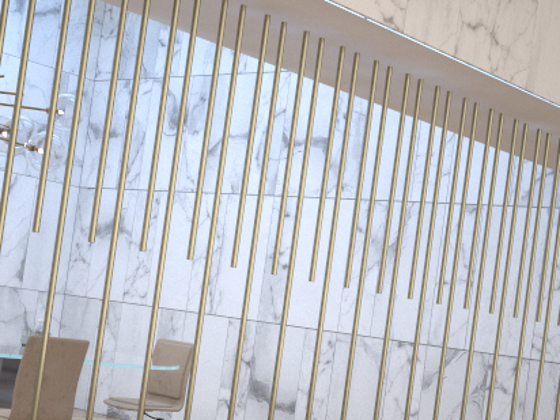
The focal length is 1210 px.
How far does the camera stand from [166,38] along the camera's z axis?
13327 mm

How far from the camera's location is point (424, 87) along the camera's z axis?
591 centimetres

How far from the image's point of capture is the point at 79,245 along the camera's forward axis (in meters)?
13.8

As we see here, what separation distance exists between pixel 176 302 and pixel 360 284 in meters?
7.54

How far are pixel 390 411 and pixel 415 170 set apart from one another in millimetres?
2159

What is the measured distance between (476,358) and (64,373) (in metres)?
3.97

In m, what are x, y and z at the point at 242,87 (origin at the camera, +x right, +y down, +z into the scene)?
(-0.39, -1.25, 12.45)

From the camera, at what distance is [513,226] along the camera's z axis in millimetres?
6169

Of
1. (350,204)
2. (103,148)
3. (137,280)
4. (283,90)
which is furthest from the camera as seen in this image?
(137,280)

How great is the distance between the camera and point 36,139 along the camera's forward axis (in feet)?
27.3

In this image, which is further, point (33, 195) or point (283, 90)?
point (33, 195)

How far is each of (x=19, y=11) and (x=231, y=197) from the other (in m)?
3.23

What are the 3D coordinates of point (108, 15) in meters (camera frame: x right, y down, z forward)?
(-2.00, -2.25, 14.04)

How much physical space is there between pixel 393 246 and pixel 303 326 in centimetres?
123

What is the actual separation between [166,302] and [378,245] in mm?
2758

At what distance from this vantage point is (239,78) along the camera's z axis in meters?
12.5

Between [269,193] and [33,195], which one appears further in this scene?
[33,195]

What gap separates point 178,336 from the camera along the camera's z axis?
12.5 meters

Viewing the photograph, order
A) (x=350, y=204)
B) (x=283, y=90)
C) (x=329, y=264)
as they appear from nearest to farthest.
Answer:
(x=329, y=264) < (x=350, y=204) < (x=283, y=90)

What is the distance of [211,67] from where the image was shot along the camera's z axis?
12798 millimetres

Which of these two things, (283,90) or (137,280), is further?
(137,280)

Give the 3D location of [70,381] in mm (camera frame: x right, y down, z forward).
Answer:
(-1357, 1105, 7690)

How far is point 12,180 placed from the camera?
13.2 metres
